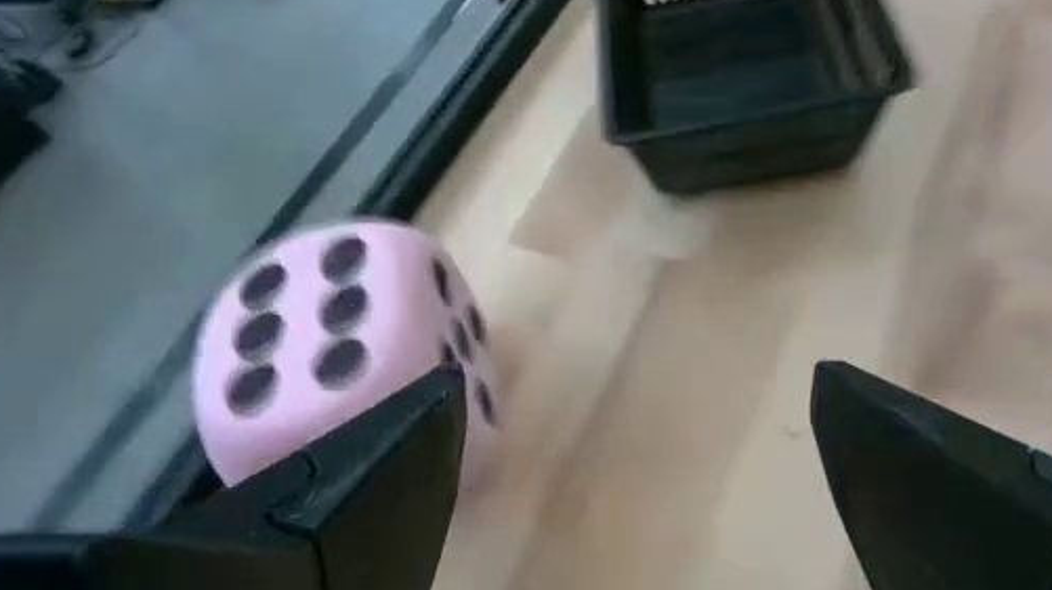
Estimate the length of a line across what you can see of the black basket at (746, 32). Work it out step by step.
Physical size ≈ 11.0 cm
Opposite edges: (600, 61), (886, 11)
Size in pixels = sqrt((886 - 600)^2 + (61 - 11)^2) = 290 px
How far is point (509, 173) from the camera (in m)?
0.333
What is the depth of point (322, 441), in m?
0.077
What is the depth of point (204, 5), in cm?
235.7
